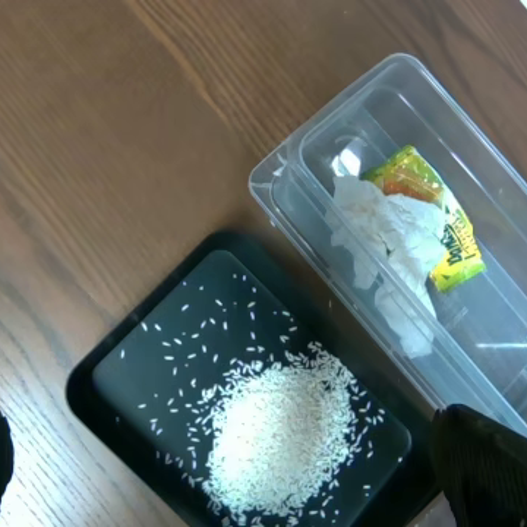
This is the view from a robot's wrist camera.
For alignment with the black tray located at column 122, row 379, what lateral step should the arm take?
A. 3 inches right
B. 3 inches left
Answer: B
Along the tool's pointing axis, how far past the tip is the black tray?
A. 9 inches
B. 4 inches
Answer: A
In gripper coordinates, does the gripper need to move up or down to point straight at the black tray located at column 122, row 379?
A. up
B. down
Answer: B
